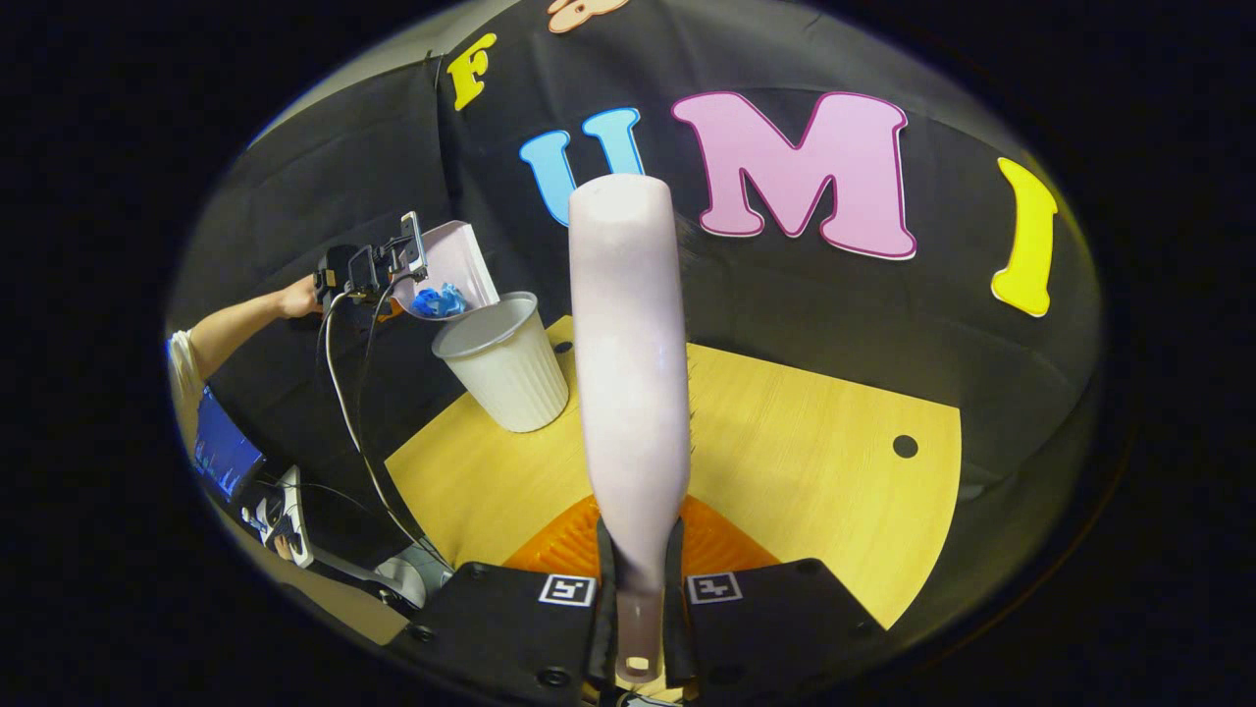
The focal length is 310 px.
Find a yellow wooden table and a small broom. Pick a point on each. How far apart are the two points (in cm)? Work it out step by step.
Yellow wooden table: pixel (805, 491), depth ≈ 35.3 cm
Small broom: pixel (628, 373), depth ≈ 9.6 cm
Gap in the image plane ≈ 31.4 cm
Depth gap = 35.3 - 9.6 = 25.7 cm
Total distance = √(gap in the image plane² + depth gap²) = √(31.4² + 25.7²) = 40.6 cm
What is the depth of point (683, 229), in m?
0.521
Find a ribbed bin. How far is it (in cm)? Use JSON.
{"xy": [505, 363], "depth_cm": 46.2}
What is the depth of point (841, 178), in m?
0.290
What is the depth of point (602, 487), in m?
0.101
